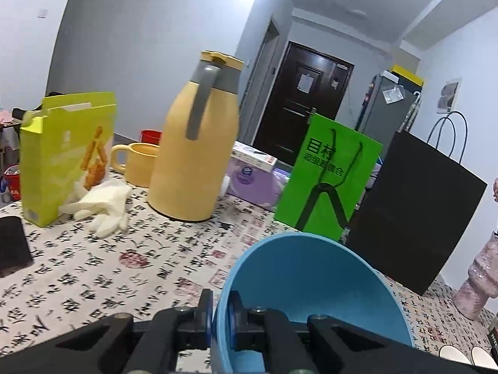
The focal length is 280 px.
What would you say the width of the yellow jug is?
0.138 metres
In this picture, how far from the camera is the blue bowl?
0.204 metres
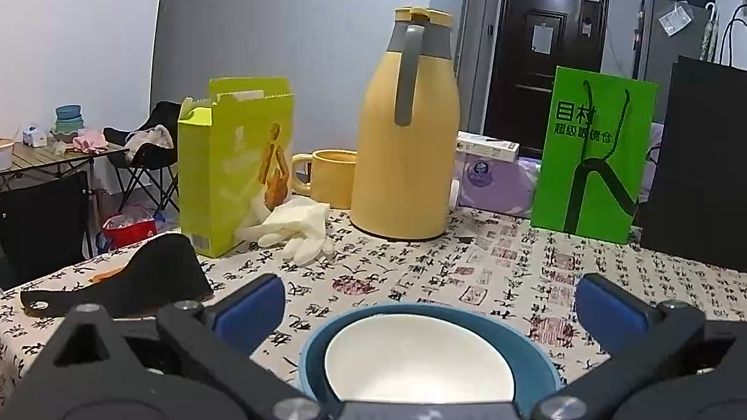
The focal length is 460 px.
What would you say the width of the yellow thermos is?
0.140 metres
In this picture, how far from the camera is the yellow thermos?
0.615 metres
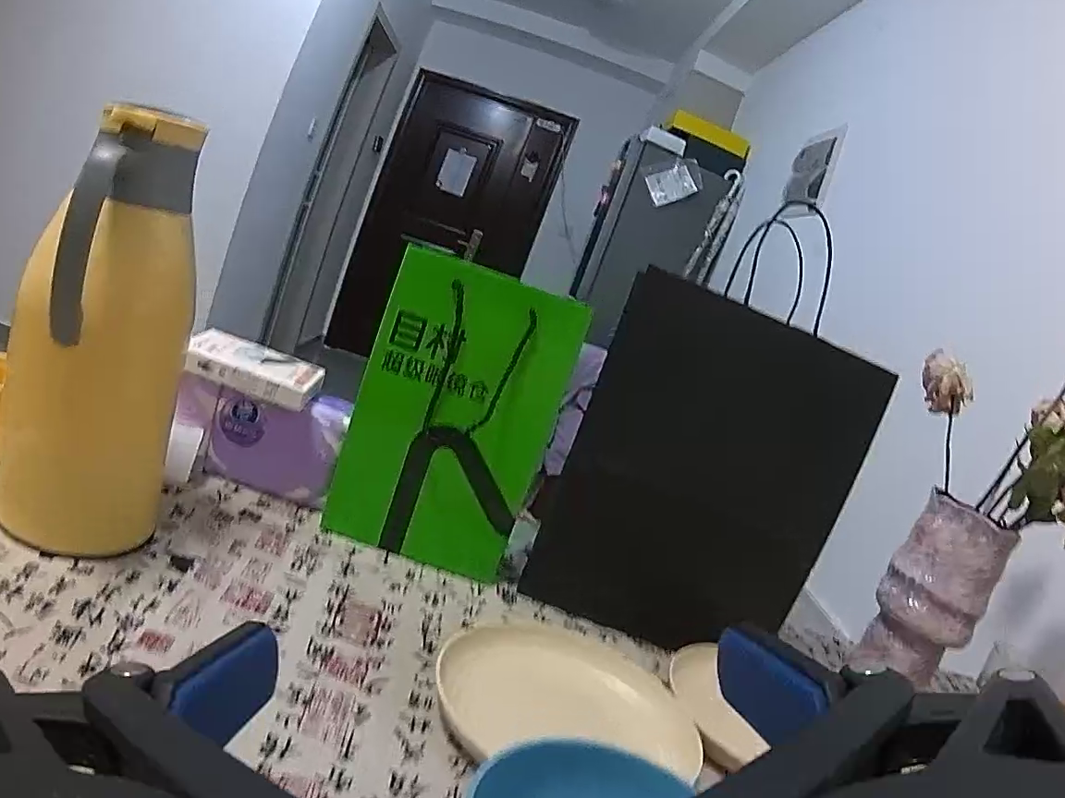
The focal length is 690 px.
What would you say the width of the green bag is?
0.181 metres
In this picture, how far from the camera is the green bag?
0.633 metres
